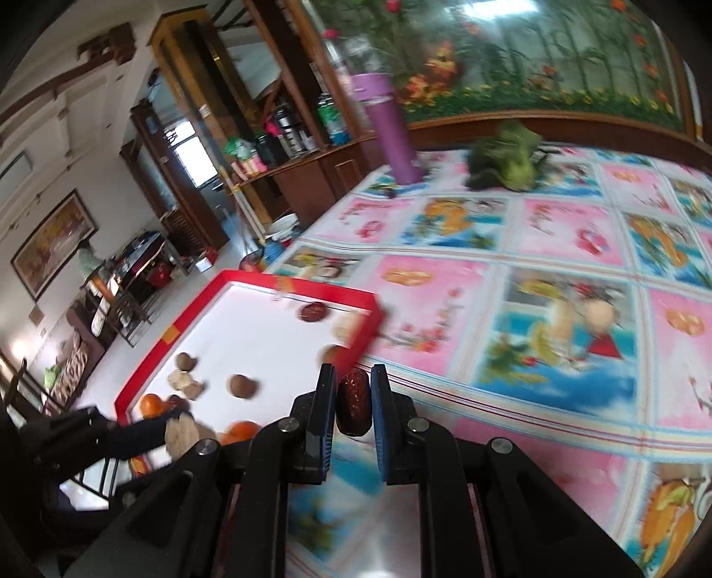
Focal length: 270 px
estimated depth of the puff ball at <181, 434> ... 99 mm
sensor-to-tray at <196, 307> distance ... 338 mm
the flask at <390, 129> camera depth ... 400 mm
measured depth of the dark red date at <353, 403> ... 108 mm
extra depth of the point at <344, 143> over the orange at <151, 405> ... 1078 mm
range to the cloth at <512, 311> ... 191 mm
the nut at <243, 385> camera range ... 210 mm
